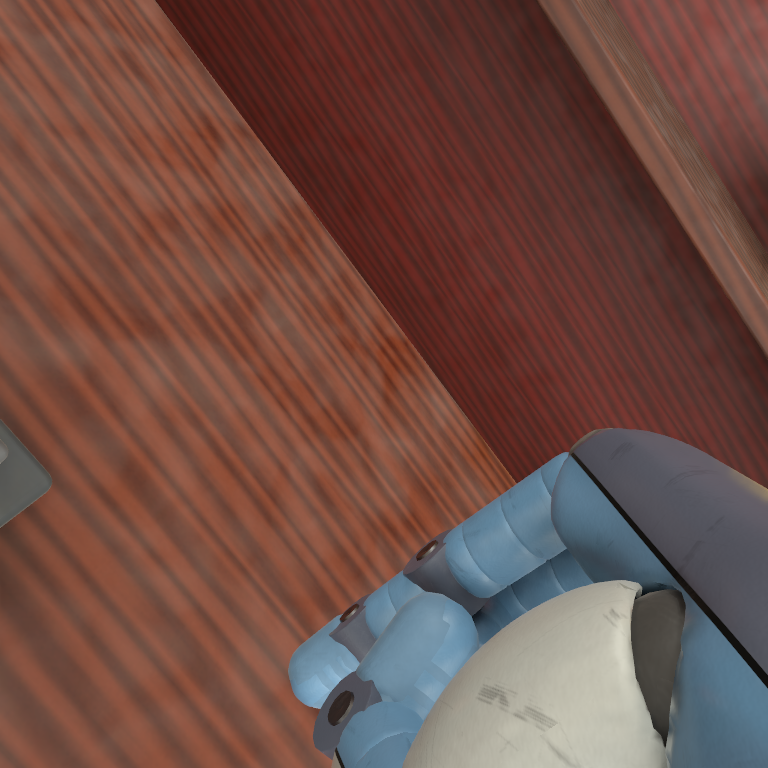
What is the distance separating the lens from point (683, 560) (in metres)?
0.078

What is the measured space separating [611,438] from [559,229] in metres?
1.221

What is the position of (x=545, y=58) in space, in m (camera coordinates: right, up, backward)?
(0.265, 0.533, -1.145)

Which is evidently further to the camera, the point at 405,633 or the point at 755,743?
the point at 405,633

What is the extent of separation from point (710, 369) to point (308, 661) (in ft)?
4.249

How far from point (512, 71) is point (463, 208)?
249 mm

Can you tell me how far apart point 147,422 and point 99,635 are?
11.0 cm

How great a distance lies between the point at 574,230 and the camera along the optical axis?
125.5 cm

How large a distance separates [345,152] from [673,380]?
0.761 meters

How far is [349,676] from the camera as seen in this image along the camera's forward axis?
119mm

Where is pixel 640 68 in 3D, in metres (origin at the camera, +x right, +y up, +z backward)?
(0.335, 0.412, -0.912)

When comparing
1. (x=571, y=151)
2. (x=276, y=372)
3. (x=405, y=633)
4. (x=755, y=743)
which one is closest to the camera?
(x=755, y=743)

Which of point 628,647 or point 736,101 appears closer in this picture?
point 628,647

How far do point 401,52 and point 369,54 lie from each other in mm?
61

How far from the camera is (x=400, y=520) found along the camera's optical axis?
1.578 ft

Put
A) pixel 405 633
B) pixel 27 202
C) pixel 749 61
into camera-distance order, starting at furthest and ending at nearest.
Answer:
pixel 749 61 → pixel 27 202 → pixel 405 633

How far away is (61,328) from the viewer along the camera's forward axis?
0.354 metres

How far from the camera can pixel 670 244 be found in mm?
1204

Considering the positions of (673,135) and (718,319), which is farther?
(718,319)

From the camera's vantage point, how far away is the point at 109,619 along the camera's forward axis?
309 mm

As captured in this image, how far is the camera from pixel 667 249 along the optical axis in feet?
3.969

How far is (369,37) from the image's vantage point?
123.5 centimetres

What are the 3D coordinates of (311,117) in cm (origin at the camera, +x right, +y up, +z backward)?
(-14.0, 51.3, -134.5)
